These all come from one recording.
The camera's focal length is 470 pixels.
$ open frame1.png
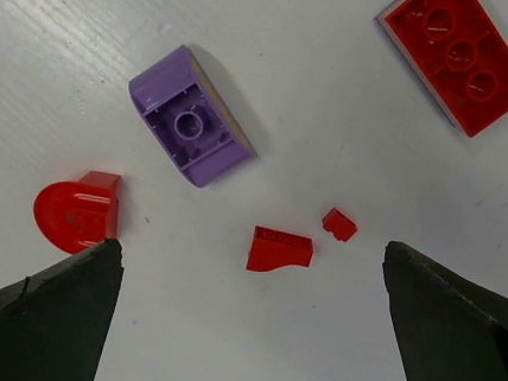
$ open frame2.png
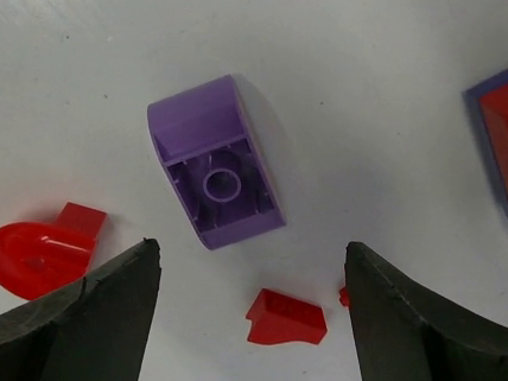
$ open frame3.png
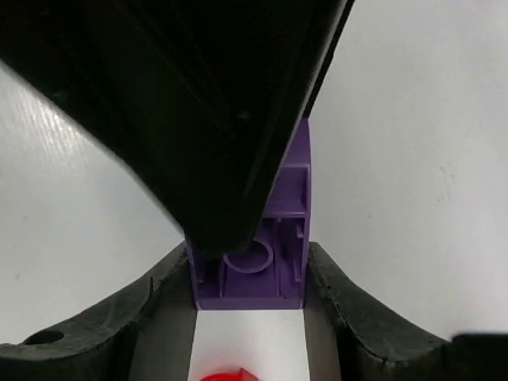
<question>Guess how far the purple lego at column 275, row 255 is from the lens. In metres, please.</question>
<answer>I'd say 0.130 metres.</answer>
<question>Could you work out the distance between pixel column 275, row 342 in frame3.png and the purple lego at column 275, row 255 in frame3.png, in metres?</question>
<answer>roughly 0.230 metres</answer>
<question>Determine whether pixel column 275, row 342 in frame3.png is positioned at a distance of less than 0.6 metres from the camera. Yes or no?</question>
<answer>Yes</answer>
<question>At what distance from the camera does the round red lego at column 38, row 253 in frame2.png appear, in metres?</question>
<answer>Roughly 0.181 metres.</answer>
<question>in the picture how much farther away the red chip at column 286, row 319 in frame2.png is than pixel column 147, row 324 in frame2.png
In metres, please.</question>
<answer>Looks like 0.066 metres.</answer>
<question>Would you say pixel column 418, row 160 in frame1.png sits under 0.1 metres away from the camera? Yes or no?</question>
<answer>No</answer>
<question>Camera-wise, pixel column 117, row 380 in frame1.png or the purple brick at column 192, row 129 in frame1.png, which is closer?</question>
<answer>The purple brick at column 192, row 129 in frame1.png is closest.</answer>
